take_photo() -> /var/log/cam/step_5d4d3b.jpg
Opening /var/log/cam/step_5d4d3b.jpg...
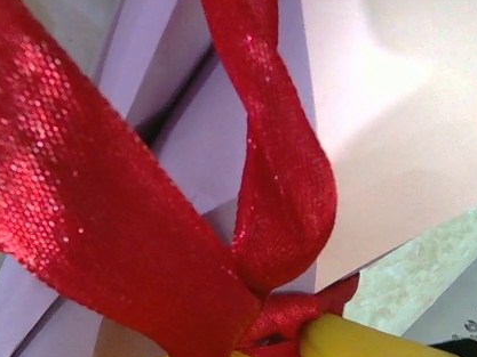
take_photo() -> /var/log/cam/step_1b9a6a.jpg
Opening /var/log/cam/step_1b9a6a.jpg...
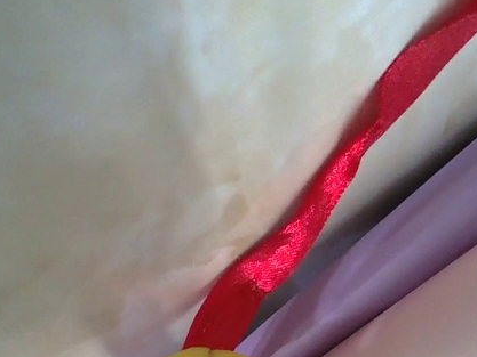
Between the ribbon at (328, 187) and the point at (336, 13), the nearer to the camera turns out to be the point at (336, 13).
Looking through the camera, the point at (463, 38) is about 10.0 cm away.
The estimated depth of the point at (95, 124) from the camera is 6.2 cm.
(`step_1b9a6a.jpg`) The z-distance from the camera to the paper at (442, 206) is 12.4 cm.
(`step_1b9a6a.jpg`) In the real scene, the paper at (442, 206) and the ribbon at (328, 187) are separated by 3.6 cm, point to point.
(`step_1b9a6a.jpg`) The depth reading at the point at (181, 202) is 8.4 cm.
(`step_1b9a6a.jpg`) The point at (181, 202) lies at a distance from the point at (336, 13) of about 4.2 cm.
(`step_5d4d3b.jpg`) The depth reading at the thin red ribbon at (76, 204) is 5.3 cm.
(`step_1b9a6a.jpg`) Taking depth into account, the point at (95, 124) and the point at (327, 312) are 9.0 cm apart.
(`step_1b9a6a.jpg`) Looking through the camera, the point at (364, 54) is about 8.8 cm away.
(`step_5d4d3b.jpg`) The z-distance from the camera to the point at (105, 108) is 5.2 cm.
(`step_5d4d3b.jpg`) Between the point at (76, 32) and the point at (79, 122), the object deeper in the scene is the point at (76, 32).
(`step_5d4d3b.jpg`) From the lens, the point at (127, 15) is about 10.3 cm away.
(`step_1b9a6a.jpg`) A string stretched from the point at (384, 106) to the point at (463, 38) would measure 2.1 cm.
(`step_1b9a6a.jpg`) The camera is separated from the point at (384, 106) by 10.2 cm.
